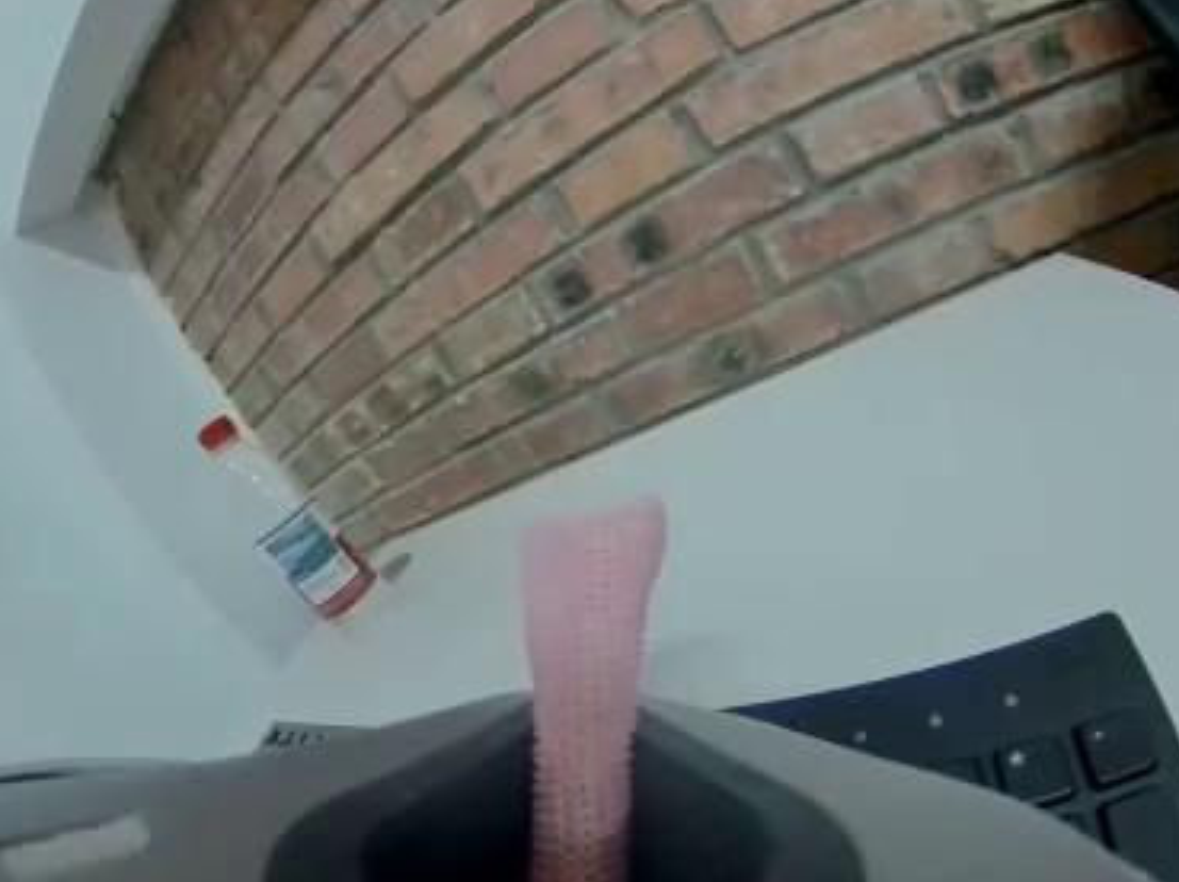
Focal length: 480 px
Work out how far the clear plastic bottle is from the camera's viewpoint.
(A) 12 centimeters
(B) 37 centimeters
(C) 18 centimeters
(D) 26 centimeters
(B) 37 centimeters
